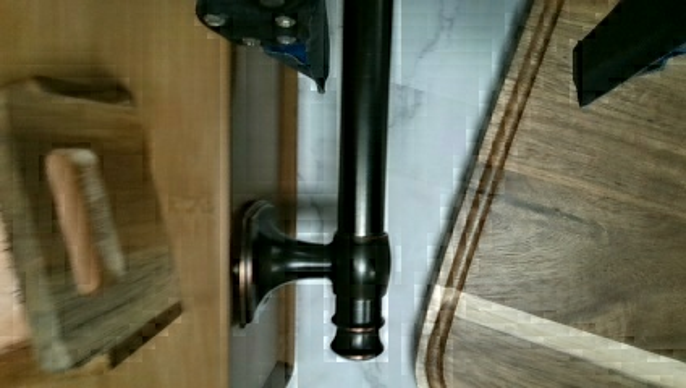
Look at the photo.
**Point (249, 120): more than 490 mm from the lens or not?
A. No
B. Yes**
A. No

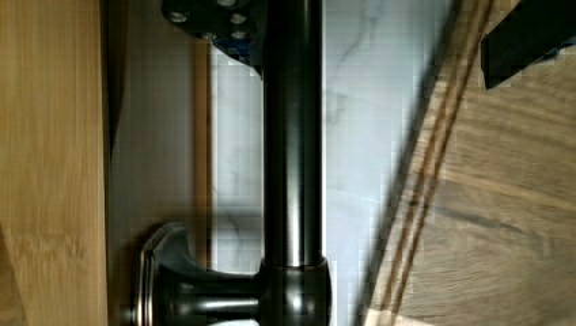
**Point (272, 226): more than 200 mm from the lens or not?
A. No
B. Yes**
A. No

